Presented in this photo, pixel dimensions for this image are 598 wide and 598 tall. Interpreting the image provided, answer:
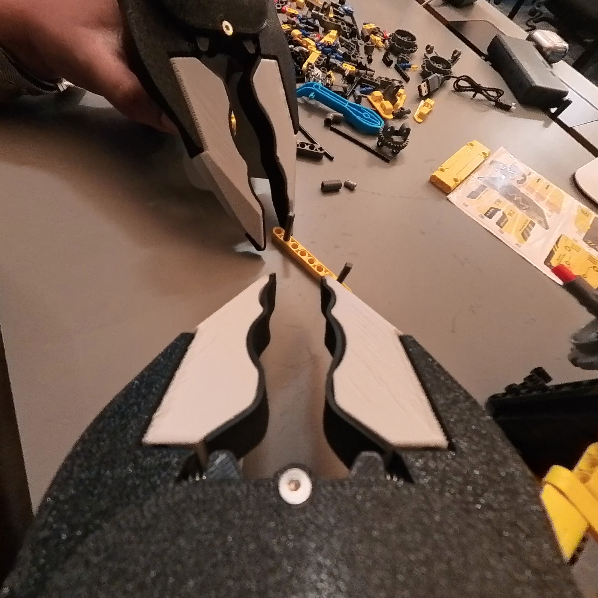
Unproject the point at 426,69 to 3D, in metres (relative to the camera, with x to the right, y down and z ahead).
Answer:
(0.154, -0.276, 0.349)

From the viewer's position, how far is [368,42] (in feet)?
1.167

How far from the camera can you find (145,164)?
21.6 centimetres

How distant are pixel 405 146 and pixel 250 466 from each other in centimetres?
28.6

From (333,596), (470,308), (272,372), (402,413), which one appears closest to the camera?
(333,596)

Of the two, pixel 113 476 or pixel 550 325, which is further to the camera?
pixel 550 325

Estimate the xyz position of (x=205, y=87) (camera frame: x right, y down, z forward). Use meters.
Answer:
(-0.048, -0.107, 0.149)

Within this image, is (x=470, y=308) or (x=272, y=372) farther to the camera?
(x=470, y=308)

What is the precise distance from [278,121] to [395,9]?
0.439 metres

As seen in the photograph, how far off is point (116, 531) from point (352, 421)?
0.049 meters

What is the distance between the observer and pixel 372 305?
0.646 ft

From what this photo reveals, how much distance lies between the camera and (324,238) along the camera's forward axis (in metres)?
0.216

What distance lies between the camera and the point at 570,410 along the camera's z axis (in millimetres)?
131

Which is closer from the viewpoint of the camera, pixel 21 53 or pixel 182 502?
pixel 182 502

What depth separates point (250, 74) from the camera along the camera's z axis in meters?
0.165

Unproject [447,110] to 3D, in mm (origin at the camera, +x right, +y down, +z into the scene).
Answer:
(172, -217, 332)

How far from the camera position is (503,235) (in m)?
0.252

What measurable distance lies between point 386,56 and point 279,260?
0.326 m

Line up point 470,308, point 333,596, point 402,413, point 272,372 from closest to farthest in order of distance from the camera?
point 333,596
point 402,413
point 272,372
point 470,308

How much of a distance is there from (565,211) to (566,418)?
25.5cm

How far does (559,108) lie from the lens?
1.200 ft

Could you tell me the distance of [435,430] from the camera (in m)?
0.065

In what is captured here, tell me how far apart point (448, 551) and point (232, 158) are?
0.178 m
